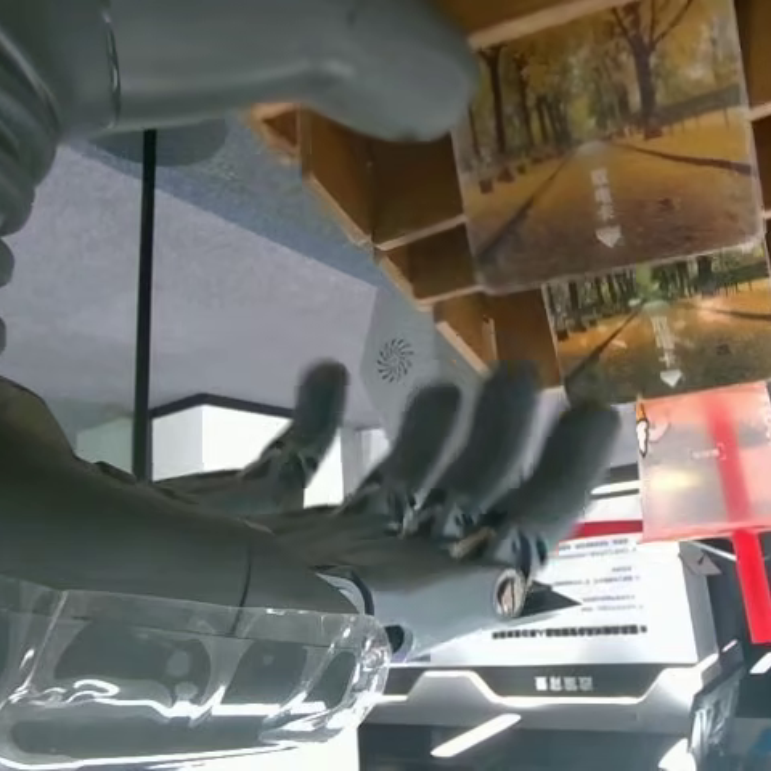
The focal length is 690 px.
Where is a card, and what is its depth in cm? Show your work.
Position in the image: (603, 135)
Opposite edges: (458, 168), (747, 113)
Size in pixels = √((747 - 458)² + (168 - 113)²) = 294 px
True size ≈ 5.4 cm
Distance from the camera = focal length × true size / size in pixels = 690 × 5.4 / 294 = 12.7 cm
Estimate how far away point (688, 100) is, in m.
0.12
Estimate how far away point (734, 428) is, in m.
0.34
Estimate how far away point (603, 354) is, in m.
0.17
